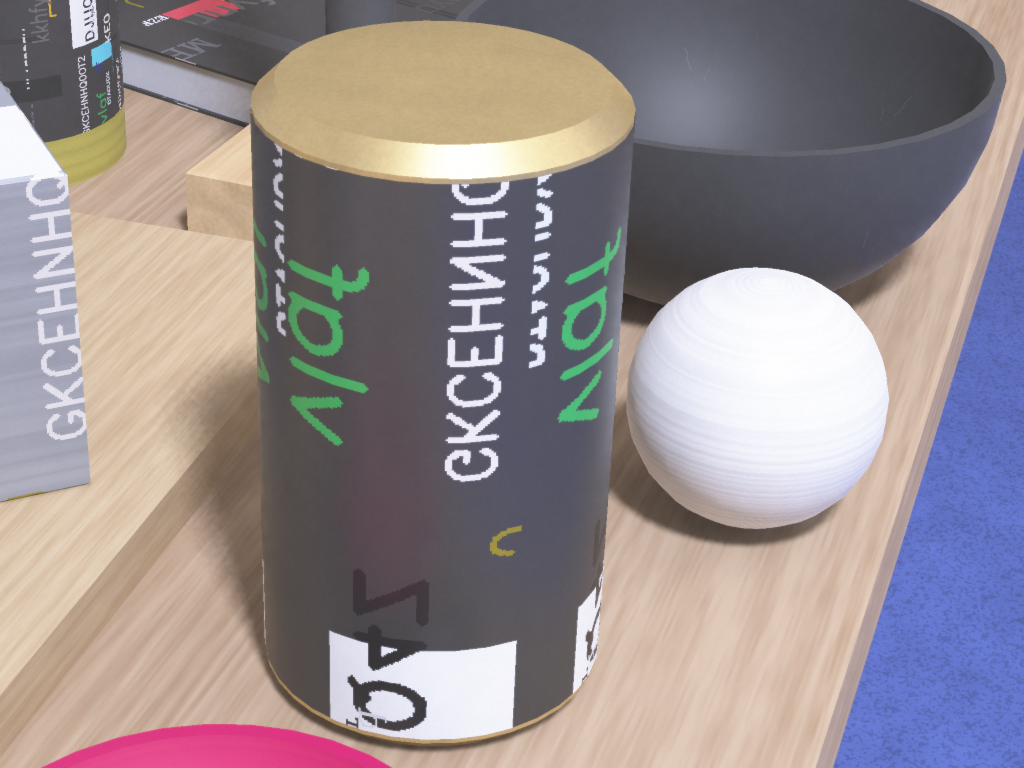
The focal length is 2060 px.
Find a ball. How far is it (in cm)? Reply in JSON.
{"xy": [757, 398], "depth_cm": 42.1}
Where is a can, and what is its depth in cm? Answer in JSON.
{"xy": [437, 371], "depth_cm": 34.2}
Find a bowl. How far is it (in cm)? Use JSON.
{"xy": [781, 105], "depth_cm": 60.8}
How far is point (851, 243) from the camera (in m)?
0.504
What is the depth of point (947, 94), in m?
0.568
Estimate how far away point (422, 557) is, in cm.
36.1
